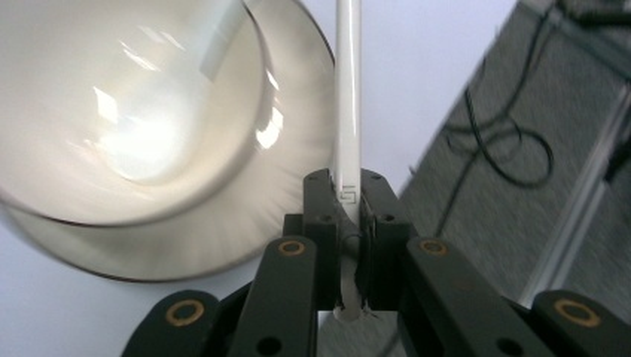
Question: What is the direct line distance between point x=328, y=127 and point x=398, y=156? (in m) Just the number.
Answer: 0.06

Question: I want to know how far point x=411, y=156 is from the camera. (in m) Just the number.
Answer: 0.21

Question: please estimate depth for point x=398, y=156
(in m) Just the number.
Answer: 0.21

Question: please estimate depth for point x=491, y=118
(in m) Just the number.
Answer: 1.01

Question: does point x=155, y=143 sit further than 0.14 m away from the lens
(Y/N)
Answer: Y

